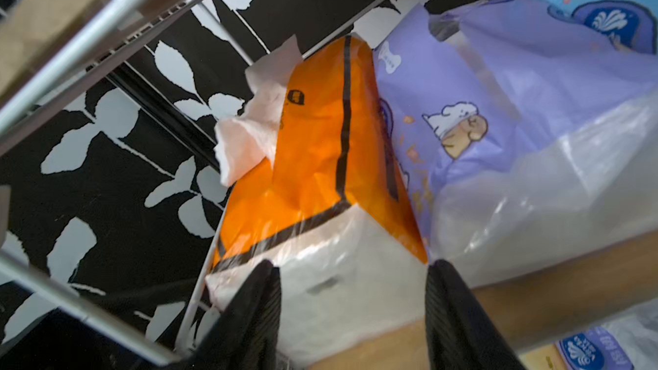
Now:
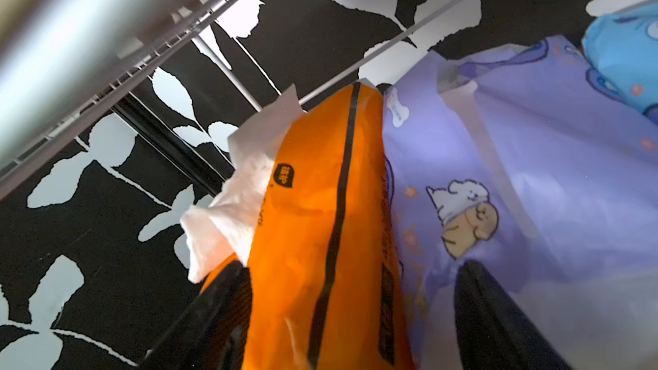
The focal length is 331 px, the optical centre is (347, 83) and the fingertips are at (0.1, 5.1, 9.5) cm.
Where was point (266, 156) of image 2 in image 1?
[279, 84]
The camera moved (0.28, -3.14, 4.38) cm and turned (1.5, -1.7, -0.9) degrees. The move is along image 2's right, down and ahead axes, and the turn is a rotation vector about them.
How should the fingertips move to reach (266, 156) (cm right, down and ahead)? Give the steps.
In image 1: (279, 84)
Lens distortion: small
Without the rotation = (279, 84) rotated by (-1.5, 1.7, 0.9) degrees = (289, 92)
Shift in y = 92 − 156 = -64 px
Pixels from centre = 92 − 83 = 9 px
Depth = (focal length × move down − pixels from centre × move ahead) / shift = (331 × (-3.14) − 9 × 4.38) / (-64) = (-1039.34 − 39.42) / (-64) = -1078.76 / (-64) = 16.9 cm
Right of the camera ≈ -4.2 cm
Down from the camera ≈ 3.5 cm
Offset = (right, down, depth) − fingertips = (-4.2, 3.5, 16.9) − (0.1, 5.1, 9.5) = (-4.3, -1.6, 7.4) cm
Between the fingers? no
